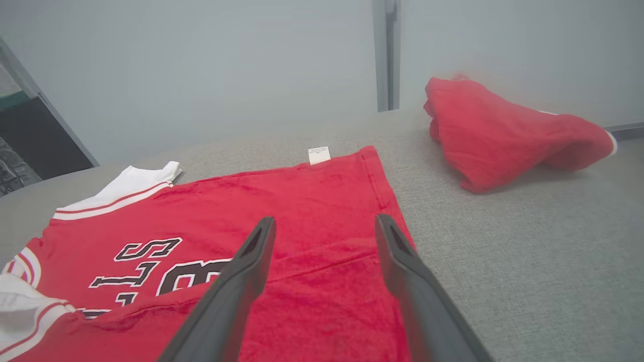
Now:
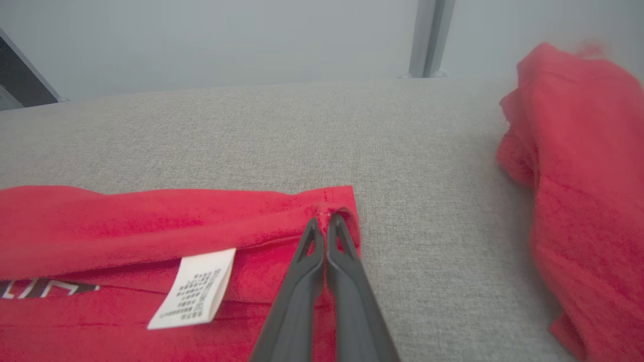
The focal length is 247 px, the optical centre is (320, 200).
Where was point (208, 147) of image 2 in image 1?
[270, 156]
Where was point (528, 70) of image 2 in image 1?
[429, 89]
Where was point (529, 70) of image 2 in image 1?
[429, 90]
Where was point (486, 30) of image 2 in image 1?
[425, 80]
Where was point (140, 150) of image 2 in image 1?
[226, 165]
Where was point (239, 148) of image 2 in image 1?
[289, 154]
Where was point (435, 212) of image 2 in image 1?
[403, 160]
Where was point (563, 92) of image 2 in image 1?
[444, 95]
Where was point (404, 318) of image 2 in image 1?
[396, 193]
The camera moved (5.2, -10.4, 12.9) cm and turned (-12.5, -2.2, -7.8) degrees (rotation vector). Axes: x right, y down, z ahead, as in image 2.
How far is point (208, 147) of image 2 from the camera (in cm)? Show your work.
Same point in image 1: (270, 156)
Lens distortion: small
Corrected for the turn = (270, 156) rotated by (12.5, 2.2, 7.8) degrees = (287, 92)
Parallax in x = 287 − 208 = 79 px
Pixels from centre = 287 − 320 = -33 px
Depth = (focal length × move right − pixels from centre × move ahead) ÷ parallax = (247 × 5.2 − (-33) × 12.9) ÷ 79 = (1284.4 − (-425.7)) ÷ 79 = 1710.1 ÷ 79 = 21.6 cm
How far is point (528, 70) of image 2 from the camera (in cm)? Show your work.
Same point in image 1: (429, 89)
Lens distortion: too large to triangulate
Depth ≈ 12.7 cm
